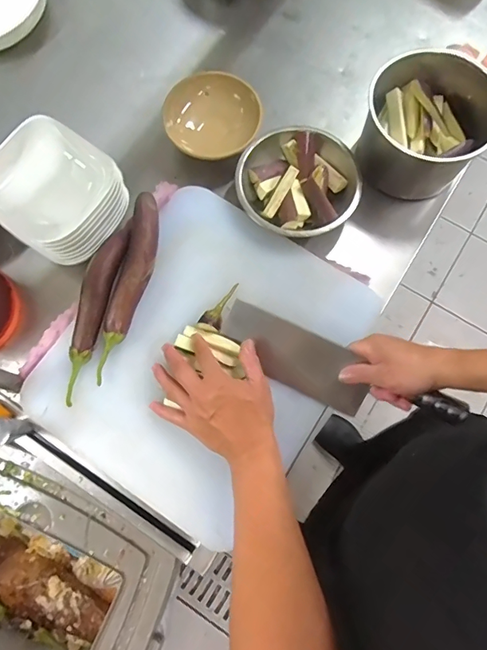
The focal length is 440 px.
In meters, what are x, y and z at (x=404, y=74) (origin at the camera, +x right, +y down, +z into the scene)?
(0.233, -0.361, 0.638)

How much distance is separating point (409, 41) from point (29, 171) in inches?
25.64

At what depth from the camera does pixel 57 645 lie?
86.2 centimetres

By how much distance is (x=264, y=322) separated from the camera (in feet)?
1.84

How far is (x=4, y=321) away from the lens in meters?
0.64

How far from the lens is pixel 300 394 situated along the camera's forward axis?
0.58m

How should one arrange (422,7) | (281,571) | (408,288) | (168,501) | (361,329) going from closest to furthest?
1. (281,571)
2. (168,501)
3. (361,329)
4. (422,7)
5. (408,288)

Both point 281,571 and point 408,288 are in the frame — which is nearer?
point 281,571

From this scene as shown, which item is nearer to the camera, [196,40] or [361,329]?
[361,329]

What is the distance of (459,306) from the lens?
147.0cm

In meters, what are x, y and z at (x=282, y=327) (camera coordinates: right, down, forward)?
(0.050, 0.003, 0.559)

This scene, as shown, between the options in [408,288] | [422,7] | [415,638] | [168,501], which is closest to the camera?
[415,638]

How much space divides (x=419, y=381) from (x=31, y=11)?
822 mm

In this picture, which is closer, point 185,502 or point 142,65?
point 185,502

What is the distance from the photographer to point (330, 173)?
648 millimetres

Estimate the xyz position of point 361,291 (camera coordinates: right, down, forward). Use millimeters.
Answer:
(165, -47, 618)

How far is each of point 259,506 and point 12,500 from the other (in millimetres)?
484

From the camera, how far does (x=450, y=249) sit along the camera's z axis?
1516 mm

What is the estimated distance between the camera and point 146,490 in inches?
21.38

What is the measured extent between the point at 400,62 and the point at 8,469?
0.87m

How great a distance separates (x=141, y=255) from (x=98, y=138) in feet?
0.74

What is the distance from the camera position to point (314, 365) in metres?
0.56

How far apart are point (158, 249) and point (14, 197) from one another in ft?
0.63
